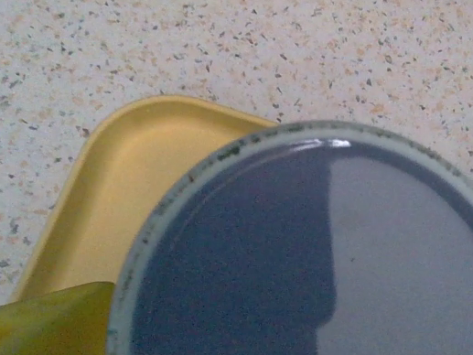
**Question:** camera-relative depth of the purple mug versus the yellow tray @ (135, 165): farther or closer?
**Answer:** Closer

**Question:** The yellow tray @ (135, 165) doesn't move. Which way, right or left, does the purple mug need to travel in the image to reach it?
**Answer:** Left

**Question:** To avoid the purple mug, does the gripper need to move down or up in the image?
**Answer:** Down

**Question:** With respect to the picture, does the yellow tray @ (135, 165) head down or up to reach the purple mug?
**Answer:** Down

